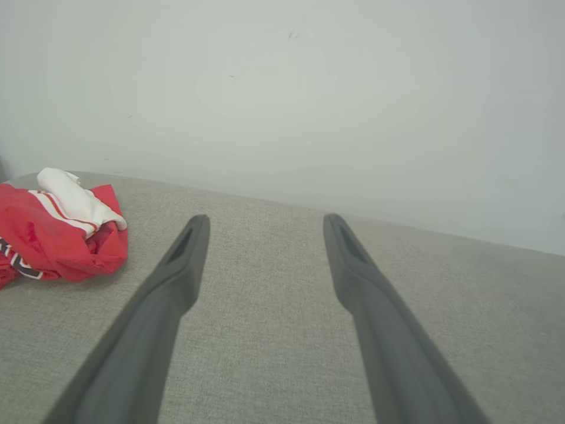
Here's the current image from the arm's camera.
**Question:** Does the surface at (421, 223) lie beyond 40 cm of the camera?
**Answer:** Yes.

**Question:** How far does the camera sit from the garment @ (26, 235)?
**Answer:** Roughly 22.8 cm.

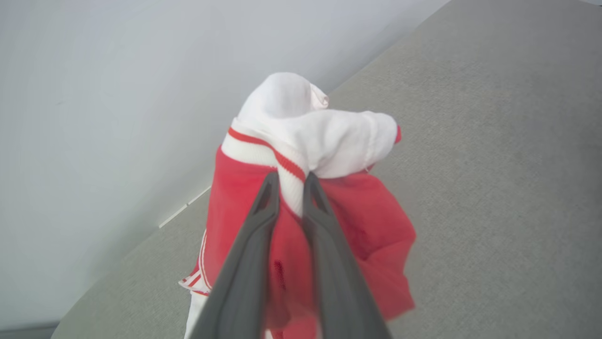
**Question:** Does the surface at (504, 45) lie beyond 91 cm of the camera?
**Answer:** No.

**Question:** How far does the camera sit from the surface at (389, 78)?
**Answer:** Roughly 39.0 cm.

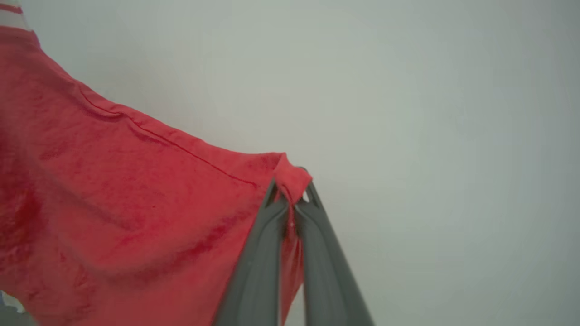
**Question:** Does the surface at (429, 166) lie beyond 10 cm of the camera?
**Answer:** Yes.

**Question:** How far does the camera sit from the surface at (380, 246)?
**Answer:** Roughly 30.5 cm.

